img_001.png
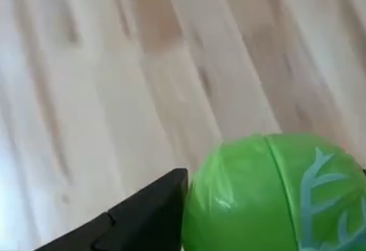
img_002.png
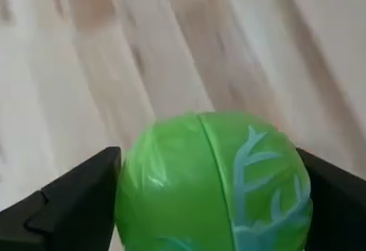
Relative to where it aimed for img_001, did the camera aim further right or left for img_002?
right
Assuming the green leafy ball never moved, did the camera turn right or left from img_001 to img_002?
right
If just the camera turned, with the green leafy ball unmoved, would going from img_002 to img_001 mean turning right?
no
